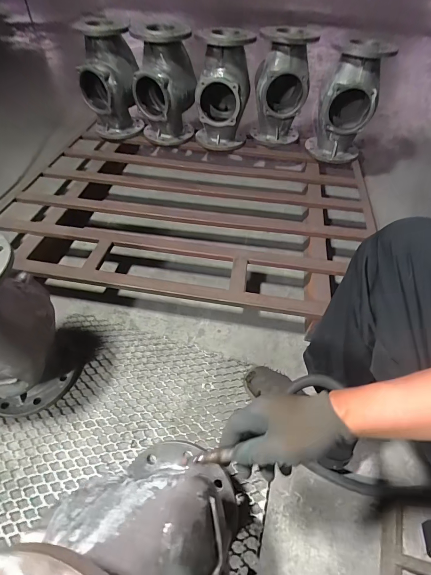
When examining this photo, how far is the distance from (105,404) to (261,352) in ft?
1.321

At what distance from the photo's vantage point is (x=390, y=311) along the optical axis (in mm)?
451

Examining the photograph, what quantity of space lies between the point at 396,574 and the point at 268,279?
0.721 metres

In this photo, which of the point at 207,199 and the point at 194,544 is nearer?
the point at 194,544

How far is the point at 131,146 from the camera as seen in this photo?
1.386 meters

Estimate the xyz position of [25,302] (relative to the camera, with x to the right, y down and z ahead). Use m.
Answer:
(-0.381, 0.031, 0.634)

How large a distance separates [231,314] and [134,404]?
1.179 feet

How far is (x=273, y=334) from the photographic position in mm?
875

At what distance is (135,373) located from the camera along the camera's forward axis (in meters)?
0.791

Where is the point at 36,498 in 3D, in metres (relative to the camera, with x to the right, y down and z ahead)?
(-0.346, 0.407, 0.613)

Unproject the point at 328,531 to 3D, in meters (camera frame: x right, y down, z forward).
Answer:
(0.211, 0.456, 0.591)

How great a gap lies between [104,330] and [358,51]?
1.160m

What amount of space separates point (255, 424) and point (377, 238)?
297mm

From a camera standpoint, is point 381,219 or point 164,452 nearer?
point 164,452

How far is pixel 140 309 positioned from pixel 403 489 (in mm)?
746

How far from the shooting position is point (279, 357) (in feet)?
2.715

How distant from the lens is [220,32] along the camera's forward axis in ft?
3.461

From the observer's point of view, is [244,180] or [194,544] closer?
[194,544]

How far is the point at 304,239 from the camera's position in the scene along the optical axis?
1.099 metres

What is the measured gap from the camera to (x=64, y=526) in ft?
1.187

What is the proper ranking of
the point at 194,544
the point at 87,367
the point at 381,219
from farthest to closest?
1. the point at 381,219
2. the point at 87,367
3. the point at 194,544

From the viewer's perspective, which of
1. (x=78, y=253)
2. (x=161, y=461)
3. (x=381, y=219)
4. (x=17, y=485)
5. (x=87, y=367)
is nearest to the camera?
(x=161, y=461)

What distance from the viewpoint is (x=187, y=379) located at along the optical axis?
0.780 metres
